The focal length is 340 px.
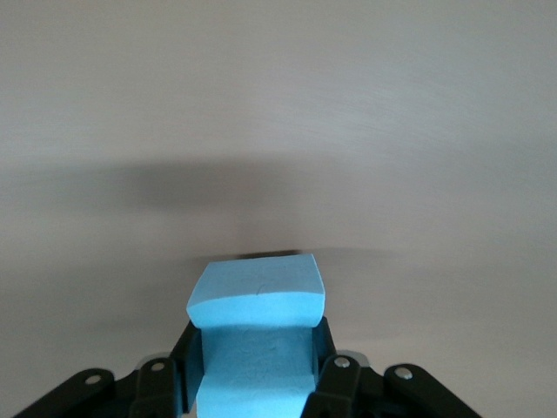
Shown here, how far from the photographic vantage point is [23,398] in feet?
0.77

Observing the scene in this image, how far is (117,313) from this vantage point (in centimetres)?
22.3

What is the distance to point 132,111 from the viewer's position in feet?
0.65

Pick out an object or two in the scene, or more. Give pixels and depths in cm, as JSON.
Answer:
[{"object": "light blue block", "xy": [257, 300], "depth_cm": 13.3}]

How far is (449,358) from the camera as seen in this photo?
0.23 metres

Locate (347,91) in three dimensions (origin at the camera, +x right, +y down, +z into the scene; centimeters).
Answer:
(3.9, -7.0, 19.8)

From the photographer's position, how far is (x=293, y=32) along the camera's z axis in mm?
192

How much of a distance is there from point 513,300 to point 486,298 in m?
0.02

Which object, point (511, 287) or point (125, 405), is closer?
point (125, 405)

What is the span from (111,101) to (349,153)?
145mm

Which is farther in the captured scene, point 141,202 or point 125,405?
point 141,202

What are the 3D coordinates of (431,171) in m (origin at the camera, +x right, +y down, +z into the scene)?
(0.093, -0.024, 0.206)

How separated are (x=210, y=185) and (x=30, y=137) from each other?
11.2cm

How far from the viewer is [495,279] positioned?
21.9 cm

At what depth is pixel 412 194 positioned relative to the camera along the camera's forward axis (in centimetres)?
20.9

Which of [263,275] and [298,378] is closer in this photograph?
[298,378]

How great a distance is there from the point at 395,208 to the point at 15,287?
0.825 feet

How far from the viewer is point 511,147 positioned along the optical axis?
8.03 inches
